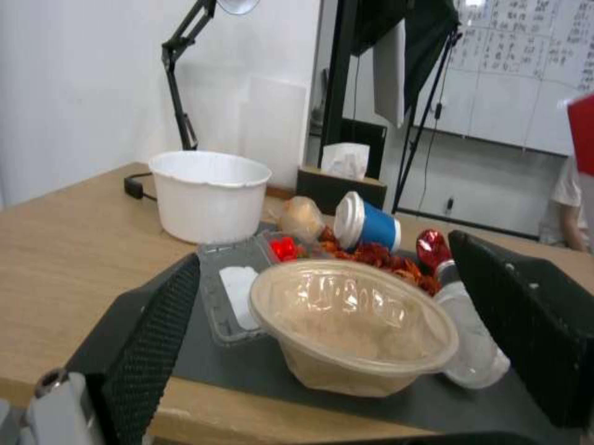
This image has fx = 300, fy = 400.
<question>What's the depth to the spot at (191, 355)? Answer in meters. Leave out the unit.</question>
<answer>0.299</answer>
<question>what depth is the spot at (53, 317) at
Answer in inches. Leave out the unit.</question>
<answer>12.2</answer>
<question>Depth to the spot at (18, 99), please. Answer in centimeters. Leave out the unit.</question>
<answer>82.7</answer>
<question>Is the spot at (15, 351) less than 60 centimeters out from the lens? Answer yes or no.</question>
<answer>yes</answer>
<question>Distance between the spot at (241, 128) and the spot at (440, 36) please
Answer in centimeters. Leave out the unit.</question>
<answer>101.4</answer>
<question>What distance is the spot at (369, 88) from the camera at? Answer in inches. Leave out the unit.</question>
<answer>102.0</answer>
